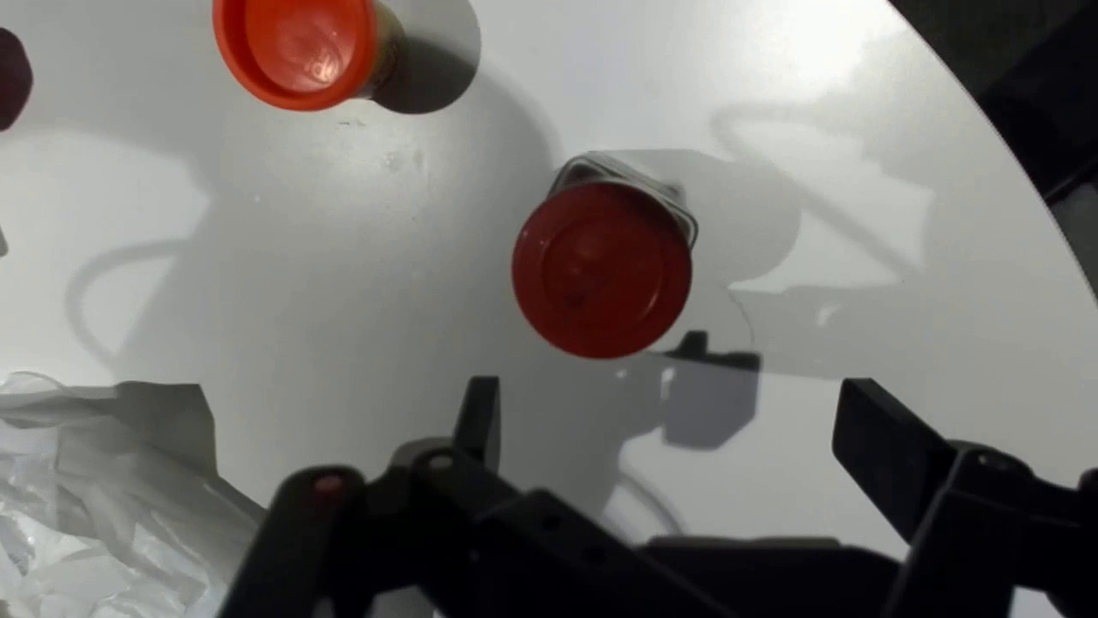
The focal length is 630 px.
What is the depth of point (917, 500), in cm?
12.6
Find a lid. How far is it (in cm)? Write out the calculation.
Location: (600, 263)
Edges: (539, 208), (663, 332)
Apparent span = √((663 - 539)² + (332 - 208)²) = 175 px
Actual span ≈ 4.3 cm
Depth = focal length × actual span / apparent span = 630 × 4.3 / 175 = 15.5 cm
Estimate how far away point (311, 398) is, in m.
0.293
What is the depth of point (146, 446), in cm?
30.4
